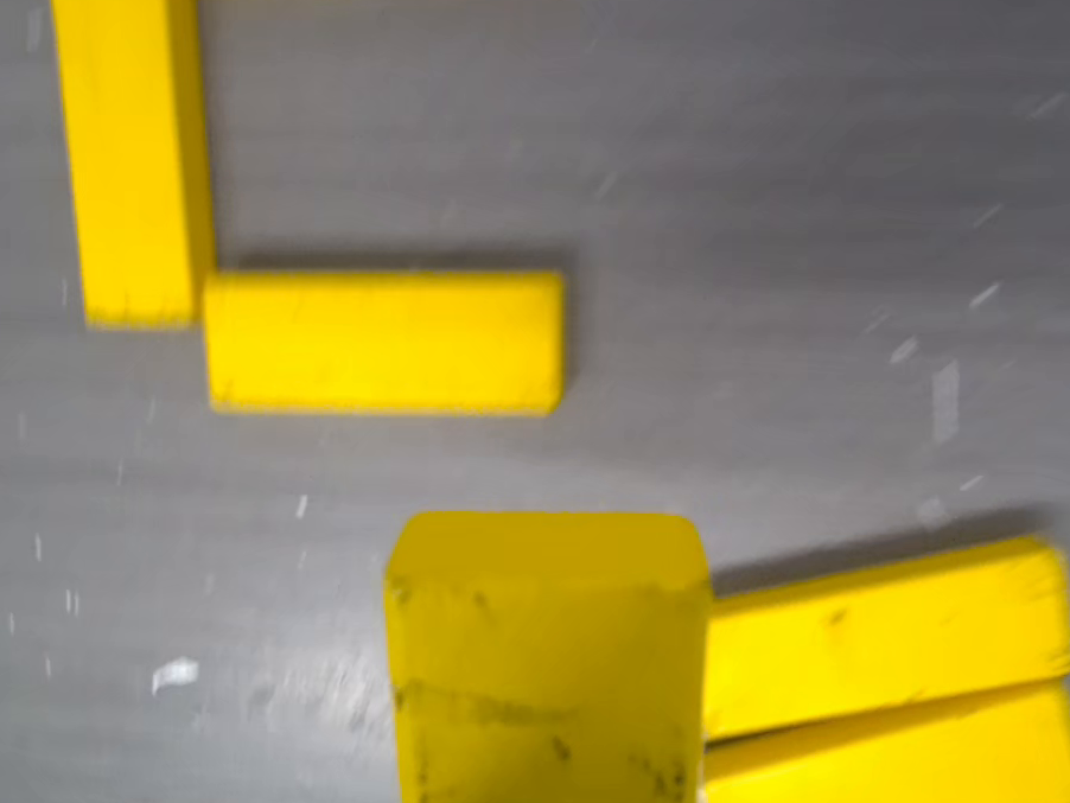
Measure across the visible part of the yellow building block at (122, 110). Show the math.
Actual span: about 3.3 cm
Edge pixels: (65, 116), (201, 102)
Span in pixels = sqrt((201 - 65)^2 + (116 - 102)^2) = 137 px
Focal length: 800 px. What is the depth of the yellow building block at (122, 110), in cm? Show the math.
Depth = focal length * actual span / span in pixels = 800 * 3.3 / 137 = 19.3 cm
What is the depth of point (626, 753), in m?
0.071
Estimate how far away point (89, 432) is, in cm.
22.2
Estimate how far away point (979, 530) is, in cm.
19.5
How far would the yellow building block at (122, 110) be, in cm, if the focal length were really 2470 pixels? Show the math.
Depth = focal length * actual span / span in pixels = 2470 * 3.3 / 137 = 59.5 cm
